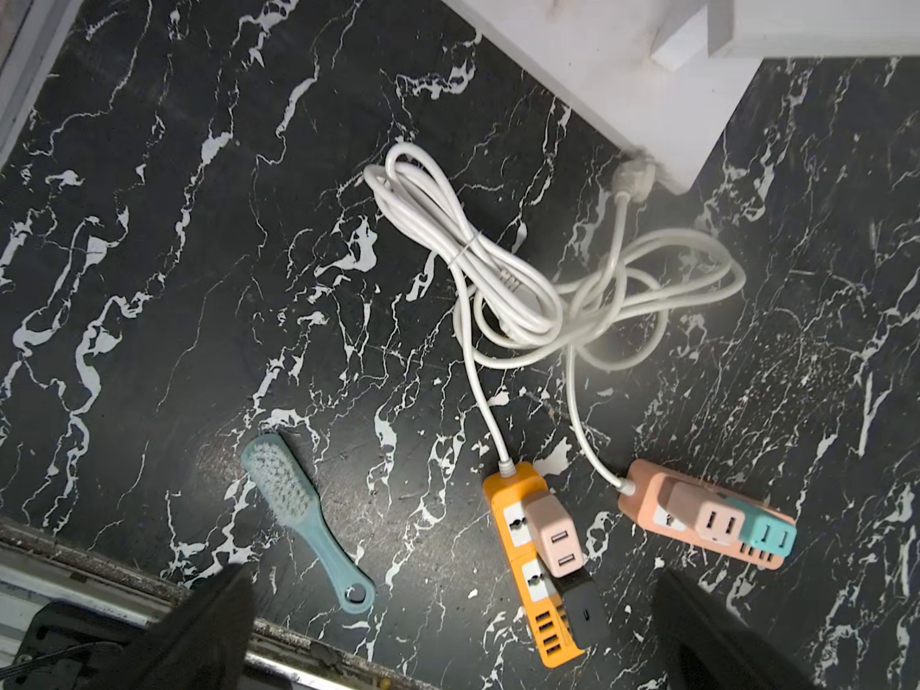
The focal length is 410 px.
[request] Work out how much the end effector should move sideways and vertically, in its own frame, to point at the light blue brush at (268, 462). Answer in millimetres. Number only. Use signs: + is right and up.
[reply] (-146, -121)
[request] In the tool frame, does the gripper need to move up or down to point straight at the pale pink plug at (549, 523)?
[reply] down
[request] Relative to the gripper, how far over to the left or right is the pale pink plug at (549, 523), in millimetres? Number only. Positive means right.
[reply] 66
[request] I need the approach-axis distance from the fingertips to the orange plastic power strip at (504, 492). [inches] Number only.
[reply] 7.4
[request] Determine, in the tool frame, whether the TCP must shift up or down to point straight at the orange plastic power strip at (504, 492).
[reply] down
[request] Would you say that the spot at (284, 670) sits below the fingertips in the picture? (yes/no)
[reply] Yes.
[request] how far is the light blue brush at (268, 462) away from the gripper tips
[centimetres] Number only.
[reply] 26.7
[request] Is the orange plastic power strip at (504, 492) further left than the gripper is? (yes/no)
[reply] No.
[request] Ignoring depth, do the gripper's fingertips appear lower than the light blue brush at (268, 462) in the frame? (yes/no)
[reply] Yes.
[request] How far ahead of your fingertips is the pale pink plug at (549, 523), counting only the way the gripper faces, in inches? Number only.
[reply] 5.9
